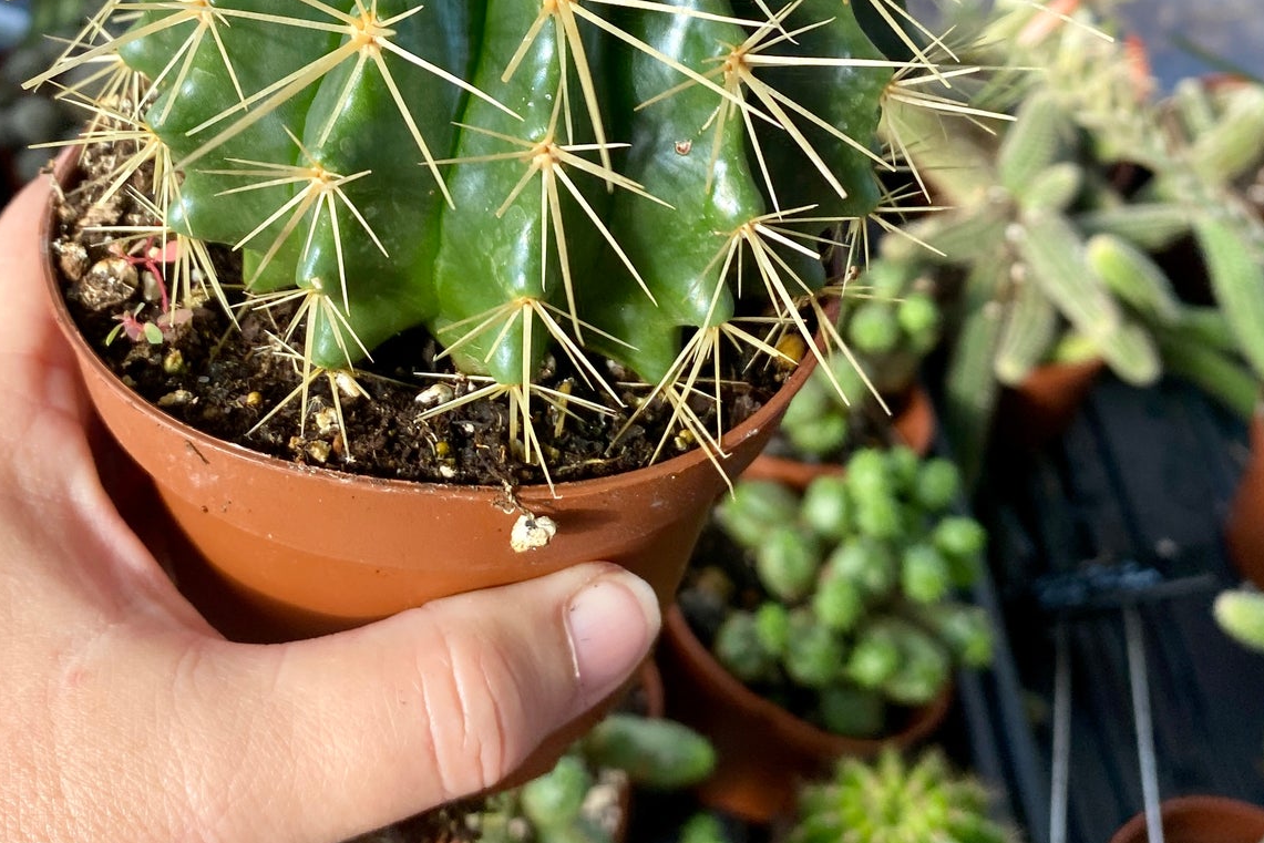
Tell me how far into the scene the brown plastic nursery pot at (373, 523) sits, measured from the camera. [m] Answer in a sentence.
Relative to the camera, the brown plastic nursery pot at (373, 523) sits at a depth of 0.272 meters.
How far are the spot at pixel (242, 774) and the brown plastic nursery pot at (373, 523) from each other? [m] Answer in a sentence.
The direct distance between the spot at pixel (242, 774) and the brown plastic nursery pot at (373, 523) works out to 0.043 meters.
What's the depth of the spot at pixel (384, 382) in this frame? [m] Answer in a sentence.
The range from the camera to the spot at pixel (384, 382) is 0.280 meters.
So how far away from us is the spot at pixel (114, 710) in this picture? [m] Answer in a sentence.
The estimated depth of the spot at pixel (114, 710) from the camera is 0.277 meters.
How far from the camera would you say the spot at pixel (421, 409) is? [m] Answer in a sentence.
From where the picture was taken, the spot at pixel (421, 409) is about 0.278 meters away.
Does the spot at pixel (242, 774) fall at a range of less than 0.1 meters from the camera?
No
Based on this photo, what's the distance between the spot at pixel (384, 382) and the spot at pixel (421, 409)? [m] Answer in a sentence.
The spot at pixel (421, 409) lies at a distance from the spot at pixel (384, 382) of about 0.007 meters.
